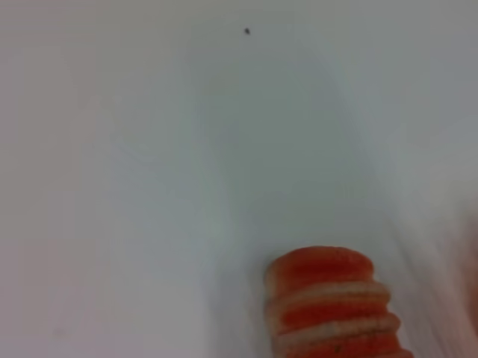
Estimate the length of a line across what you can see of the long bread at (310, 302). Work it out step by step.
True size: about 5.3 cm
Opposite edges: (266, 302), (388, 302)
Apparent size = 388 - 266 = 122 px
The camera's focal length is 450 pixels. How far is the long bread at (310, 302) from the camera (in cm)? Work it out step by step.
Distance = focal length * true size / apparent size = 450 * 5.3 / 122 = 19.5 cm
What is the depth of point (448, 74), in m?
0.36
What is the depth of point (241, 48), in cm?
30.3
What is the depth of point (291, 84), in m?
0.30
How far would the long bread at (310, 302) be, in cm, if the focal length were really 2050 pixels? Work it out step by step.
Distance = focal length * true size / apparent size = 2050 * 5.3 / 122 = 89.1 cm
